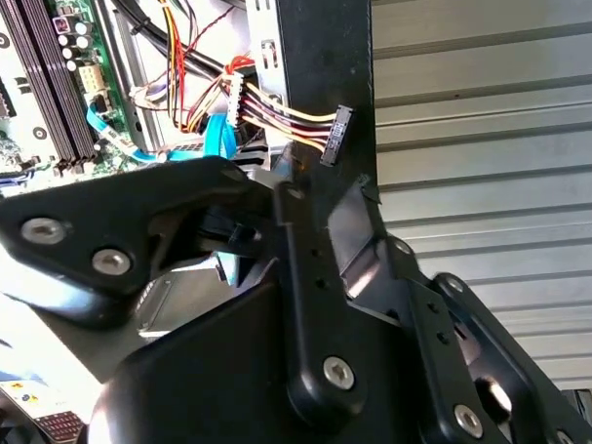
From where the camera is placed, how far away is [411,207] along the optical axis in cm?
38.6

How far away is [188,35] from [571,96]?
328 millimetres

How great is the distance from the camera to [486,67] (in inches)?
12.73

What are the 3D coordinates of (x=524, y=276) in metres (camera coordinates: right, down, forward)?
(0.250, 0.060, 0.420)

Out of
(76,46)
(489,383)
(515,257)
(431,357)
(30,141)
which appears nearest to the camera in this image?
(431,357)

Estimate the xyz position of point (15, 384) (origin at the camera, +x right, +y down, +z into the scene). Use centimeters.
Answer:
(-36.9, 21.4, 50.4)

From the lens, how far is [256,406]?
0.063 meters

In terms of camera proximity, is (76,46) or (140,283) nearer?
(140,283)

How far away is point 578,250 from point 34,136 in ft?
1.794

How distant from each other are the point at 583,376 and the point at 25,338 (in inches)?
24.04

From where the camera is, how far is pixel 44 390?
1.656 feet

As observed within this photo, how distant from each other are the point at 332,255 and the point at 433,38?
289 mm

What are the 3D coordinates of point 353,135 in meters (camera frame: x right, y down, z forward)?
(0.026, -0.039, 0.171)

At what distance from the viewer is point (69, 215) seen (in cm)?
7.3

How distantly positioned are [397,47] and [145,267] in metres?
0.311

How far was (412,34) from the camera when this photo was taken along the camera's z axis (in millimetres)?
313

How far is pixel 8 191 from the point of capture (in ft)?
1.212

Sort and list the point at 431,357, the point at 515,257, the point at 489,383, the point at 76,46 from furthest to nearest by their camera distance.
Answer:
the point at 515,257 → the point at 76,46 → the point at 489,383 → the point at 431,357

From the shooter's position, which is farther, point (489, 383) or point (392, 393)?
point (489, 383)

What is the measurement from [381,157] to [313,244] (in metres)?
0.284

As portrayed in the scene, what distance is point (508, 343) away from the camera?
103 millimetres

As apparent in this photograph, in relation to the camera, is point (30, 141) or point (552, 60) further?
point (30, 141)

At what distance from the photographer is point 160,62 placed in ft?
1.055
